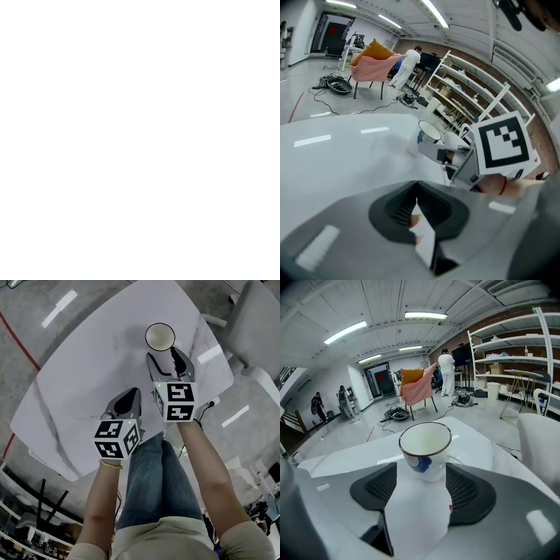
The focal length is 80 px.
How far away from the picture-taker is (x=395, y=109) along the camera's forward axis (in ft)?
4.343

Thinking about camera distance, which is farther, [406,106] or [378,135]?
[406,106]

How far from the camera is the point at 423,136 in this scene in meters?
0.199

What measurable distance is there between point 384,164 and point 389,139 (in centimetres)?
8.9

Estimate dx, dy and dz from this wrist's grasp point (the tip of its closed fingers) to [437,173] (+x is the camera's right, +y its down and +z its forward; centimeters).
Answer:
(6.0, 6.2, 15.9)

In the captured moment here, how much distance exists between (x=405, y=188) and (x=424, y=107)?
97.86 inches

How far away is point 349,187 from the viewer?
111 millimetres

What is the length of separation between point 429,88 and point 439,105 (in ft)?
3.262

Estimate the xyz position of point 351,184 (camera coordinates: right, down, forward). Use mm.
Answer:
(-129, 86, 117)

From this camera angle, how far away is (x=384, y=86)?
1887mm

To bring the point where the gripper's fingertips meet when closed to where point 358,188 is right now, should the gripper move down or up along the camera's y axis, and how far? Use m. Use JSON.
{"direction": "down", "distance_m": 0.041}

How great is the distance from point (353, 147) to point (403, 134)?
17.5 cm

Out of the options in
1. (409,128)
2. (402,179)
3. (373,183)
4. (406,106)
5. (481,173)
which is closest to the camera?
(481,173)

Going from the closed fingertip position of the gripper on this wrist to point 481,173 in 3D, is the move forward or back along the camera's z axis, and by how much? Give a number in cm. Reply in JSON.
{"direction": "back", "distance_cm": 3.0}

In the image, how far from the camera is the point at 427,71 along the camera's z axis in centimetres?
253.5

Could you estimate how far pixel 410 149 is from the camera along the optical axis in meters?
0.239

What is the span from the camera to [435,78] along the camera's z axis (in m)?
2.716

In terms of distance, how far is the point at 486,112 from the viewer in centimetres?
169.5

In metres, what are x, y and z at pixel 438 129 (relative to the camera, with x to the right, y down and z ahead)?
(0.397, -0.230, 1.756)

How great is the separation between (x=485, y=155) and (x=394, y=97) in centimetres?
196.9

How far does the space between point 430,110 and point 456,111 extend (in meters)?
0.916

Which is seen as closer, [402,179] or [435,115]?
[402,179]

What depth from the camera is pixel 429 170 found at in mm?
255

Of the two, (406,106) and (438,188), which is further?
(406,106)

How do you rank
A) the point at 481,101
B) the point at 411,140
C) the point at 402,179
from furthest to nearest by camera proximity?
the point at 481,101, the point at 411,140, the point at 402,179

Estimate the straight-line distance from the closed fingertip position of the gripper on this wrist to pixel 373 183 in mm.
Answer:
109

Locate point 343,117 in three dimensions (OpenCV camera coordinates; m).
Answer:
(-0.236, -0.071, 0.192)
